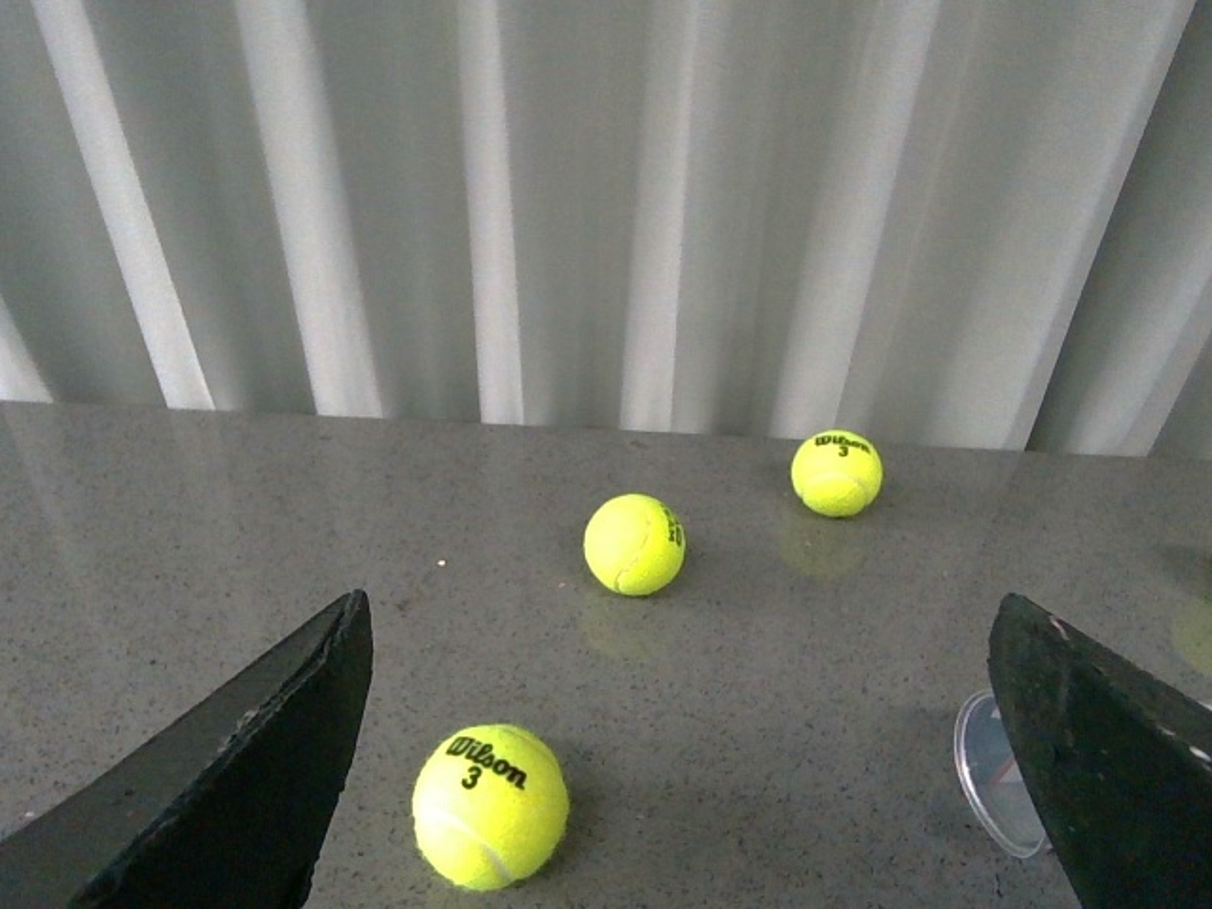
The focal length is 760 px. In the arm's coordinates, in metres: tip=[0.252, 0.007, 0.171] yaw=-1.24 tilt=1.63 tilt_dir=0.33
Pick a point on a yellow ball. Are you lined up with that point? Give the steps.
Yellow ball: pixel (489, 796)
Spot straight below the gripper: below the picture
Offset right in the picture ≈ -0.051 m
Offset up in the picture ≈ 0.138 m
Picture right, in the arm's axes = (cos(yaw), sin(yaw)) = (cos(-1.24), sin(-1.24)) = (0.325, -0.946)
Picture up, in the arm's axes = (-sin(yaw), cos(yaw)) = (0.946, 0.325)
Move = offset right * picture right + offset up * picture up = -0.051 * (0.325, -0.946) + 0.138 * (0.946, 0.325) = (0.114, 0.093) m
New position = tip + move = (0.252, 0.007) + (0.114, 0.093) = (0.366, 0.100) m
Length of the move = sqrt(0.114^2 + 0.093^2) = 0.147 m
Lined up (within 0.02 m)? 0.147 >= 0.02, so no
